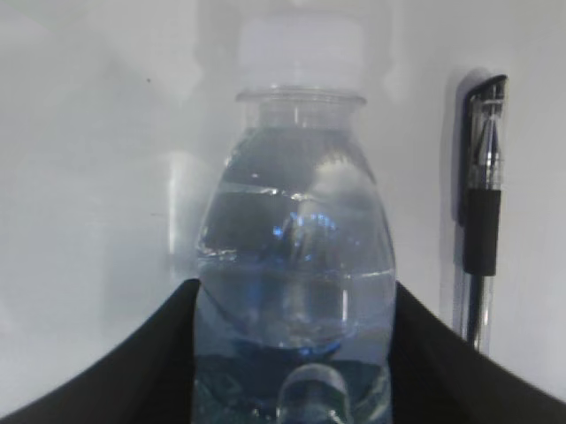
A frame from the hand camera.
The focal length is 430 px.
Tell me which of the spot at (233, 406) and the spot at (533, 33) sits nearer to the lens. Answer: spot at (233, 406)
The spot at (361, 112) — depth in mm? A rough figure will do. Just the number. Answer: 145
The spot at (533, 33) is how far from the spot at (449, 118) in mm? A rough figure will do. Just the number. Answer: 42
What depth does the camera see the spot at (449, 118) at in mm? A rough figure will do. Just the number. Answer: 149
